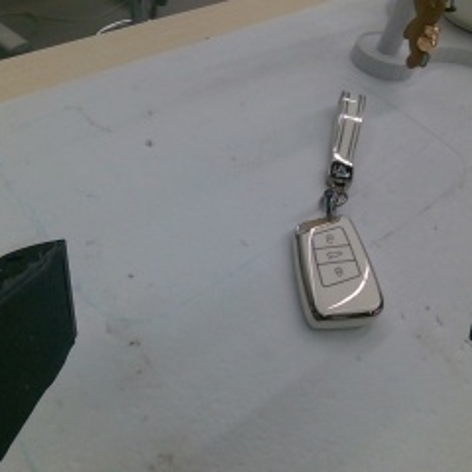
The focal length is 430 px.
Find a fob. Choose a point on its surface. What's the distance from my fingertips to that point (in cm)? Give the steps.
Where the fingertips would meet: at (266, 264), depth ≈ 11.4 cm
Fob: at (341, 297), depth ≈ 21.8 cm
Forward = object depth - fingertip depth = 21.8 - 11.4 = 10.4 cm
Right of the fingertips ≈ 4.7 cm
Down from the fingertips ≈ 2.4 cm
Distance = √(forward² + right² + down²) = √(10.4² + 4.7² + 2.4²) = 11.7 cm
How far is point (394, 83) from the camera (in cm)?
37.5
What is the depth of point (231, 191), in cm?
27.5
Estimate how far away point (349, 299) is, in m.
0.218
